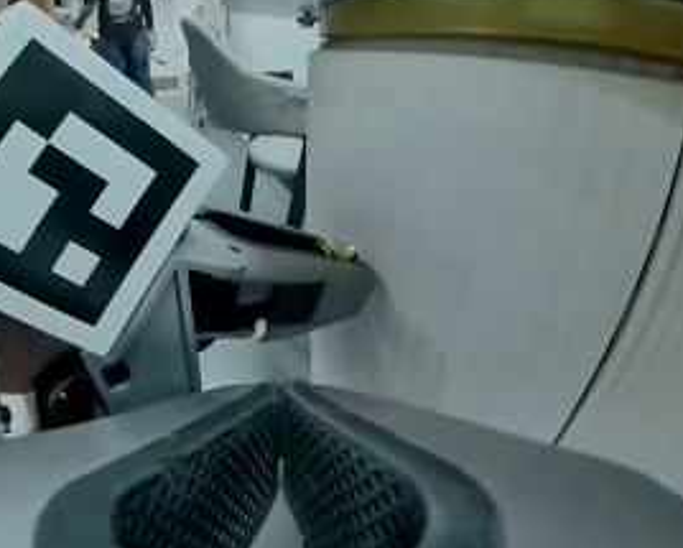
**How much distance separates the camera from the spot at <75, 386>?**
12.2cm

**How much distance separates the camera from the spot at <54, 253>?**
8.4cm

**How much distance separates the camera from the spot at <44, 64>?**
6.5cm

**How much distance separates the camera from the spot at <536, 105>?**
13.1cm

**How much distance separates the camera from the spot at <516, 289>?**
17.1cm

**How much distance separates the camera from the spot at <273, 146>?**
100.5cm

